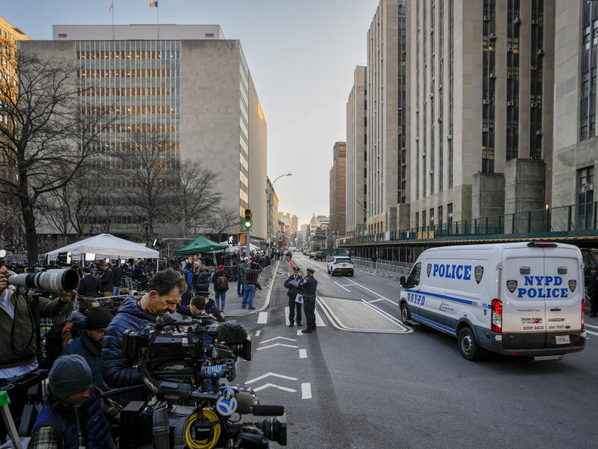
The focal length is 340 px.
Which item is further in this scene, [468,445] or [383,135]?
[383,135]

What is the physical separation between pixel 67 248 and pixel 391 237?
36.0 m

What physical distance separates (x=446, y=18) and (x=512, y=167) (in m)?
21.0

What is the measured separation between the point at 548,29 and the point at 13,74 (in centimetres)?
4577

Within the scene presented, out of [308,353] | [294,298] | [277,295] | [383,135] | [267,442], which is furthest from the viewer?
[383,135]

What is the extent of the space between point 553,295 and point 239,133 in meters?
70.2

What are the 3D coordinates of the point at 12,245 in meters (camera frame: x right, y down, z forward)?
(-30.37, 2.28, 36.88)

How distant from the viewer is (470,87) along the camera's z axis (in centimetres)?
3520

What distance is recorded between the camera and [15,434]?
2.29m

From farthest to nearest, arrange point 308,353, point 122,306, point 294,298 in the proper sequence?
point 294,298
point 308,353
point 122,306

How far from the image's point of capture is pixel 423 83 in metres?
46.5

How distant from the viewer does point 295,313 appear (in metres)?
13.0

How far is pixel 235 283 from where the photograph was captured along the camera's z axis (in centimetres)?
2459

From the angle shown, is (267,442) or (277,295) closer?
(267,442)

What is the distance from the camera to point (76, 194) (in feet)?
118

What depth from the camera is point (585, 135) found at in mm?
20469

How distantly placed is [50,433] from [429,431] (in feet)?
13.7

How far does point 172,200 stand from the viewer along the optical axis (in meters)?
34.4

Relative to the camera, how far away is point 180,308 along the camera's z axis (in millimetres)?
8474

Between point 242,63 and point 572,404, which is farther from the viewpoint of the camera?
point 242,63

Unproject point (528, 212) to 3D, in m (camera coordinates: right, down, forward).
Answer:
(12.24, -0.65, 17.82)

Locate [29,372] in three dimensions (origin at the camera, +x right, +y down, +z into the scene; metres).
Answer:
(-2.50, 1.38, 3.22)

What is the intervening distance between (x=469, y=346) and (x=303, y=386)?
3938mm
